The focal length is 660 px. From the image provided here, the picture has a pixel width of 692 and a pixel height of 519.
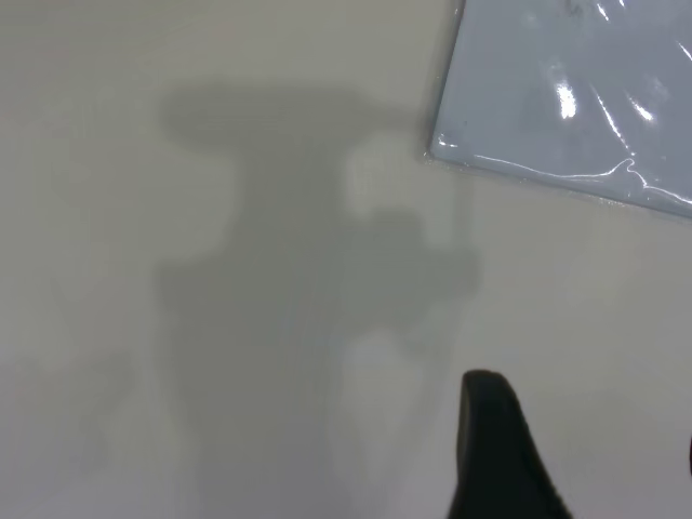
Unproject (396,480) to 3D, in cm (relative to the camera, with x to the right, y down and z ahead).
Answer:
(2.1, 10.7, 33.3)

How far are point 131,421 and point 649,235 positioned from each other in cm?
26.5

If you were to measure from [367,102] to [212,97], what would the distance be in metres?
0.069

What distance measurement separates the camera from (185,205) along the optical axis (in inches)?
11.79

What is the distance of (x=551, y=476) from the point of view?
1.127 ft

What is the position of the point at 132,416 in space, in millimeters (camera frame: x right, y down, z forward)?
(-103, 70, 312)

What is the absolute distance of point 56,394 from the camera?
30.6 centimetres

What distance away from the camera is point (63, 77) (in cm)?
28.5

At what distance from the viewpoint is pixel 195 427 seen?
31.6cm

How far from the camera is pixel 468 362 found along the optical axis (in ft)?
1.078

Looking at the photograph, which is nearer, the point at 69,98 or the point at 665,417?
the point at 69,98

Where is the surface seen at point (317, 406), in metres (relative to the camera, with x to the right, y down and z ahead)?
(-0.018, 0.068, 0.322)

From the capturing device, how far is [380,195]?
1.015 ft

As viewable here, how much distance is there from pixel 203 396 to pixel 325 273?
0.082 metres

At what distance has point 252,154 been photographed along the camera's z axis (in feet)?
0.982

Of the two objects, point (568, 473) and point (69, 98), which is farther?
point (568, 473)

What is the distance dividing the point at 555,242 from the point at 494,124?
65 mm

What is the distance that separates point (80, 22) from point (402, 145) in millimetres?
148

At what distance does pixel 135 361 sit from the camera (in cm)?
30.8

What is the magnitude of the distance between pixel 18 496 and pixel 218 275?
0.140m
